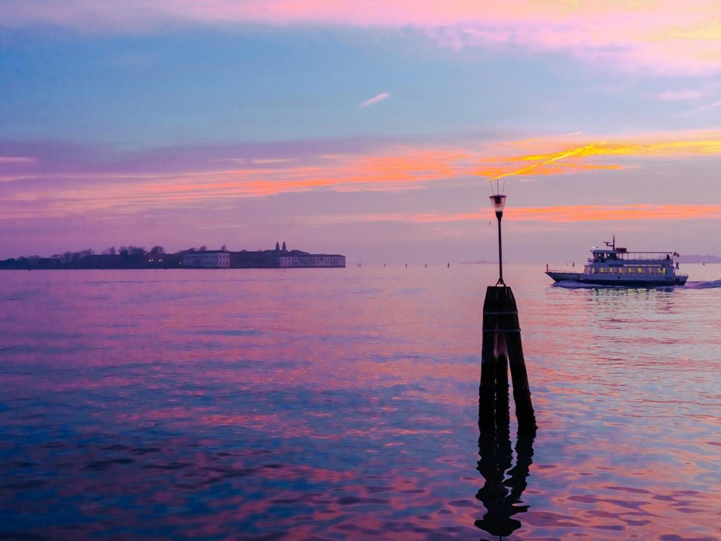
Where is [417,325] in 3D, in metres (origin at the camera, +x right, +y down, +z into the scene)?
(4.02, 3.90, 50.68)

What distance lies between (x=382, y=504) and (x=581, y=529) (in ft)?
10.5

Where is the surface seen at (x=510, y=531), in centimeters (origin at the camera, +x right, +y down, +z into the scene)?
(226, 394, 1088)

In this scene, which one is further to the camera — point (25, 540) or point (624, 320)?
point (624, 320)

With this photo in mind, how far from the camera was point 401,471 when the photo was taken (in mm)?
14057

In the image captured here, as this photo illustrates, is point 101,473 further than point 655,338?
No

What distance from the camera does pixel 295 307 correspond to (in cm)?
7600

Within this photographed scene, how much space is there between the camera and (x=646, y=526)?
10876 mm

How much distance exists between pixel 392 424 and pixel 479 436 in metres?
2.49

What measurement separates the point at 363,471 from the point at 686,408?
10665mm

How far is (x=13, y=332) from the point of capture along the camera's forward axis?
47.4 meters

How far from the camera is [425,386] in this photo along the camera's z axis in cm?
2435

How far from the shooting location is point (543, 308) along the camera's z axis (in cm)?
7163

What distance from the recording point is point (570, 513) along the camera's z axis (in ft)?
38.0

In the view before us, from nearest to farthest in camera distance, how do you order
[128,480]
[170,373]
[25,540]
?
1. [25,540]
2. [128,480]
3. [170,373]

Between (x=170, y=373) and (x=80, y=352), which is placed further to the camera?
(x=80, y=352)

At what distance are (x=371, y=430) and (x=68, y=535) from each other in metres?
8.57

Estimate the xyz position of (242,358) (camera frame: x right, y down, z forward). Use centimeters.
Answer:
(-541, 405, 3280)

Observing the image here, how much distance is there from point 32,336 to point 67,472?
3439 centimetres

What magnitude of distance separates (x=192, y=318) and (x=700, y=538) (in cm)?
5326

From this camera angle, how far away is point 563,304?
250 ft

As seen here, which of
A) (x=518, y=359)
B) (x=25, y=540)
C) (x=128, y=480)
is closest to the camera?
(x=25, y=540)

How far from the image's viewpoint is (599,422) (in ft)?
60.2
